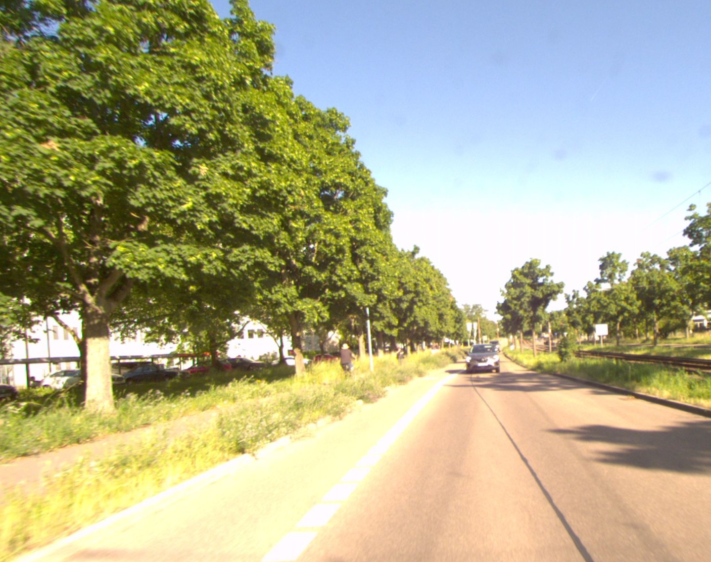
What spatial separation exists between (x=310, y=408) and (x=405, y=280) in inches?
915

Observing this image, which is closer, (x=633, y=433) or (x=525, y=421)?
(x=633, y=433)

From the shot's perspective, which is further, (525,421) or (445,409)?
(445,409)

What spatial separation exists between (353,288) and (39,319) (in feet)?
34.2

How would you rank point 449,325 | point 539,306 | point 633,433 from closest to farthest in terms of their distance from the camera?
point 633,433 → point 539,306 → point 449,325

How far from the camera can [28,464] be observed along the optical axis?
864 centimetres

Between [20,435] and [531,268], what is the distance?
28795 mm

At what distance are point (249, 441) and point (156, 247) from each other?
5189 mm

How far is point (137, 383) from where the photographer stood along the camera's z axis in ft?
97.7

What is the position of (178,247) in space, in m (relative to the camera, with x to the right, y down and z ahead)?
(-3.43, -0.60, 10.97)

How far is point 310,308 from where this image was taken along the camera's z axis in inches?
817

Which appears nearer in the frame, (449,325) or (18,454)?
(18,454)

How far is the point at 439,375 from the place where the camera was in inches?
950

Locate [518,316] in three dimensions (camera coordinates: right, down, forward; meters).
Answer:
(16.77, 3.43, 44.87)

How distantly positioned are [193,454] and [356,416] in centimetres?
544

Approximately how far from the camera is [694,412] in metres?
7.47

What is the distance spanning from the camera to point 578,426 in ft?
25.6

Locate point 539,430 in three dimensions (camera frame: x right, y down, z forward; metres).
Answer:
(3.40, 2.74, 7.74)

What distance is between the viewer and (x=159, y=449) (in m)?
6.61

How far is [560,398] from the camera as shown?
11.7 metres

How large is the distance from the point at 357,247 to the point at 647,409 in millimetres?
16174

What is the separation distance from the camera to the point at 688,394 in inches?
364

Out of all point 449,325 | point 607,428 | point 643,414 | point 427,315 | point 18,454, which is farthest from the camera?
point 449,325
